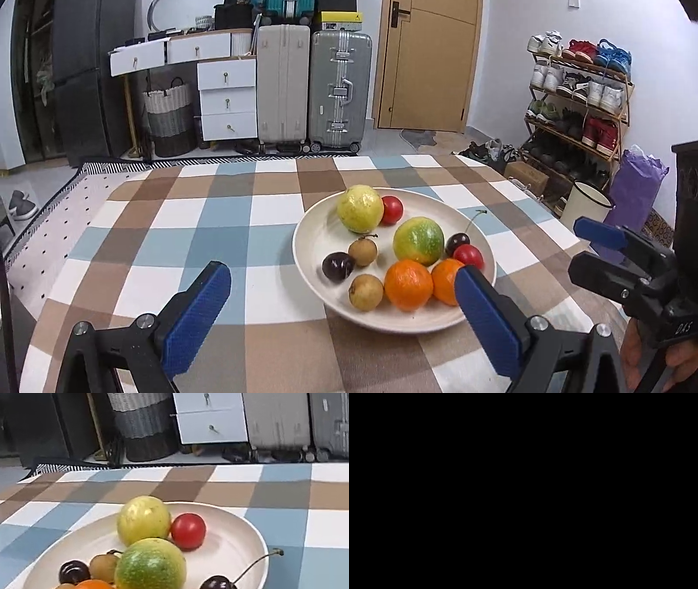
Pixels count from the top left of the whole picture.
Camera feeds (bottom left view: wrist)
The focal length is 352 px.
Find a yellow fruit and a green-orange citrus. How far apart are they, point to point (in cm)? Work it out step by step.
Yellow fruit: pixel (144, 520), depth ≈ 32.4 cm
Green-orange citrus: pixel (150, 570), depth ≈ 25.3 cm
Offset across the image ≈ 3.4 cm
Depth offset = 32.4 − 25.3 = 7.1 cm
Total distance = √(offset across the image² + depth offset²) = √(3.4² + 7.1²) = 7.9 cm
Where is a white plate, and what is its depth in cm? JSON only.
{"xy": [247, 536], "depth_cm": 30.6}
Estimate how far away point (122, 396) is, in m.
2.02
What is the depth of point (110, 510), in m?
0.46
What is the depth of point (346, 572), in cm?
26.4
